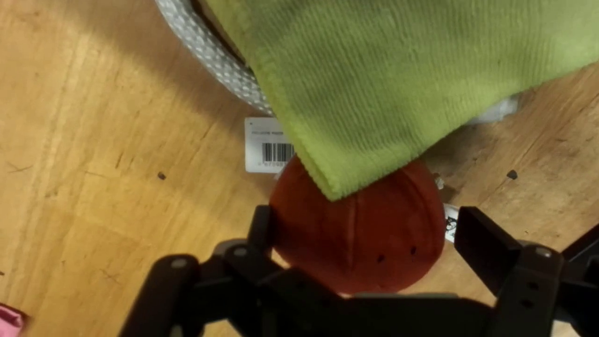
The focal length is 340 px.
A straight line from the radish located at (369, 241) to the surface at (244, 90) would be 0.09 meters long.
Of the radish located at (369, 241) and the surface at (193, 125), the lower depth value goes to the radish located at (369, 241).
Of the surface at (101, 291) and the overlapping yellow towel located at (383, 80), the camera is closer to the overlapping yellow towel located at (383, 80).
